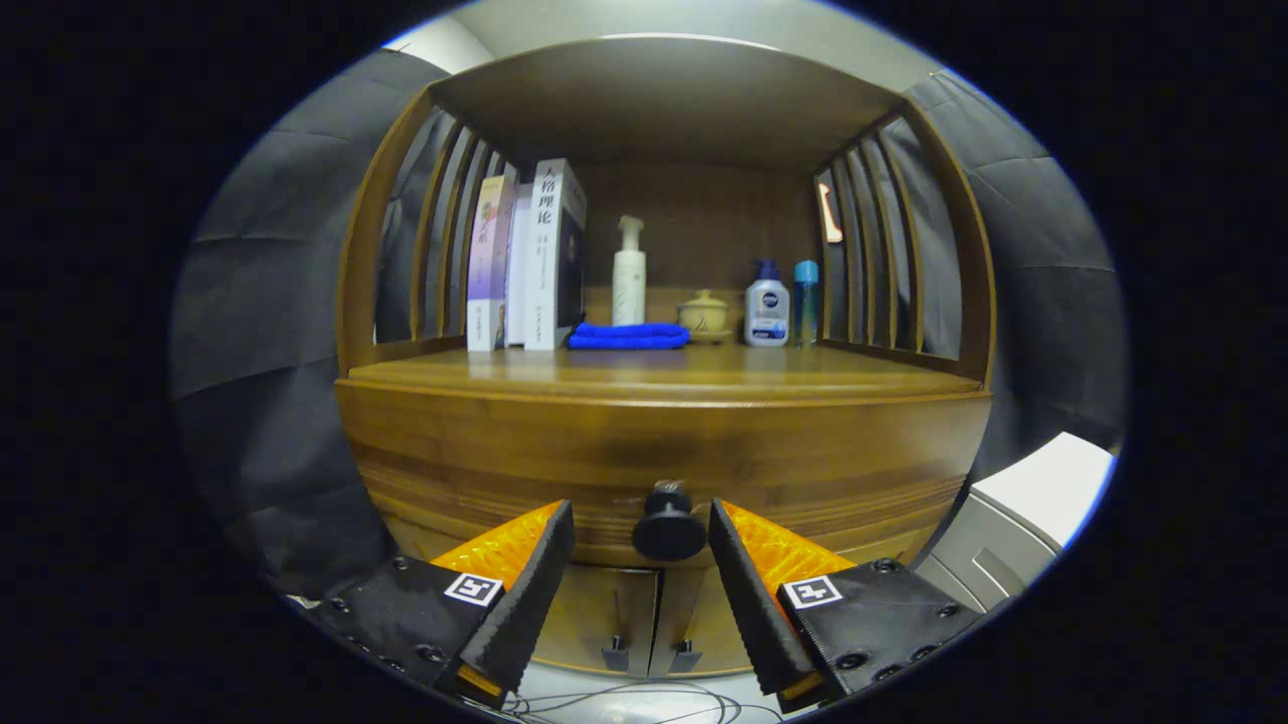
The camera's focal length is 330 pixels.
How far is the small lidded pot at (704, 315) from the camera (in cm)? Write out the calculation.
True size ≈ 7.8 cm
Edge pixels: (677, 316), (734, 316)
Size in pixels = 734 − 677 = 57 px
Distance from the camera = focal length × true size ÷ size in pixels = 330 × 7.8 ÷ 57 = 45.2 cm
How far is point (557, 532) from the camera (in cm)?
11.8
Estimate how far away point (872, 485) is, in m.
0.174
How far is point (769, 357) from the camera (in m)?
0.303
